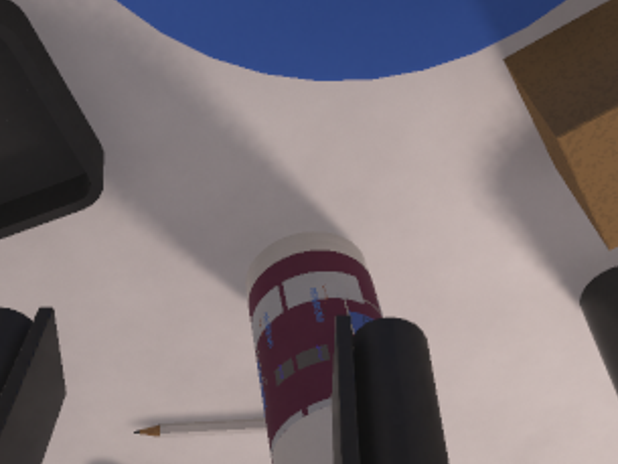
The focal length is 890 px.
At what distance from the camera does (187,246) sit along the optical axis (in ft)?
1.50

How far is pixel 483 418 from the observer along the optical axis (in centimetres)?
59.1

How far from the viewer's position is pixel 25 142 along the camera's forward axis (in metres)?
0.40

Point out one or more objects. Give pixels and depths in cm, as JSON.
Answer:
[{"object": "bottle", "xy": [300, 365], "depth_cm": 39.8}, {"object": "pencil", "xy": [205, 428], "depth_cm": 54.2}]

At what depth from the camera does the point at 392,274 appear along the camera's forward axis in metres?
0.49

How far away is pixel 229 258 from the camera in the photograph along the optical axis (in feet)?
1.53

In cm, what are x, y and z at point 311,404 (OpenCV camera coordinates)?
(0.1, 7.3, 38.1)

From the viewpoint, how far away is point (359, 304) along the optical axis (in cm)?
42.9

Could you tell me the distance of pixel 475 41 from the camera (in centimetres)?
37.9

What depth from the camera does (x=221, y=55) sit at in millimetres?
363
